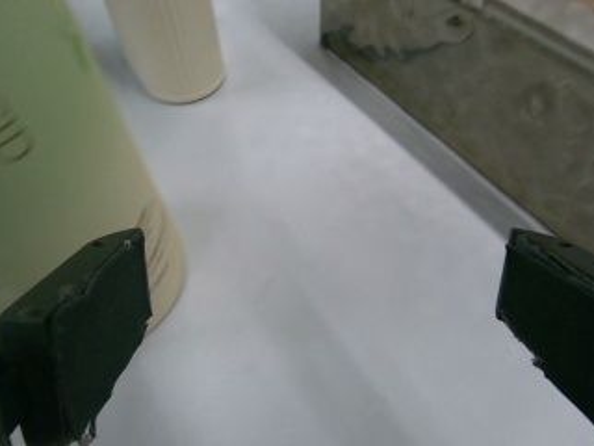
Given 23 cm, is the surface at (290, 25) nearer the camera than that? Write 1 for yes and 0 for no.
0

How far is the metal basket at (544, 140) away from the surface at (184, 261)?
17.0 cm

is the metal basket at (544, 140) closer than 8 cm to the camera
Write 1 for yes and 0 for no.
0

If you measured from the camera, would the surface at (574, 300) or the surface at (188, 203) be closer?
The surface at (574, 300)

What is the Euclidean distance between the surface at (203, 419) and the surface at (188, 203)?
10.8 cm

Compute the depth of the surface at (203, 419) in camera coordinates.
15.9 cm

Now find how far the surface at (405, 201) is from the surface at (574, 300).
14.5 cm

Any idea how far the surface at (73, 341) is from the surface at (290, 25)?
29.9 cm

